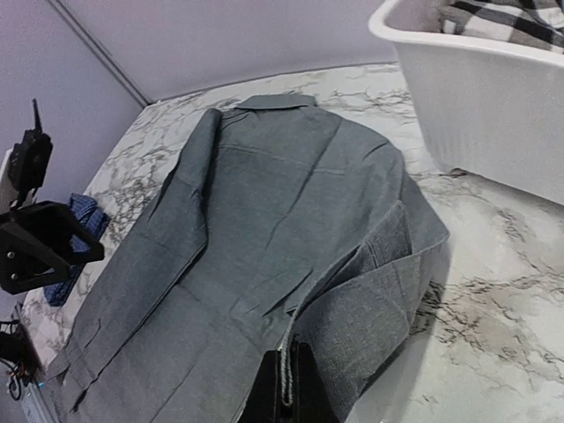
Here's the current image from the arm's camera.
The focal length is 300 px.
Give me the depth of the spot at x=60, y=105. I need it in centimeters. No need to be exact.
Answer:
67
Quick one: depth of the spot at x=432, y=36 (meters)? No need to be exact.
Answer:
0.15
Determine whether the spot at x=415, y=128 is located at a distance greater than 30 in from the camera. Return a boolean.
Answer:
false
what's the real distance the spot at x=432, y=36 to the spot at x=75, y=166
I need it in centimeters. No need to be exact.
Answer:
89
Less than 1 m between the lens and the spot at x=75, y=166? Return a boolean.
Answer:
true
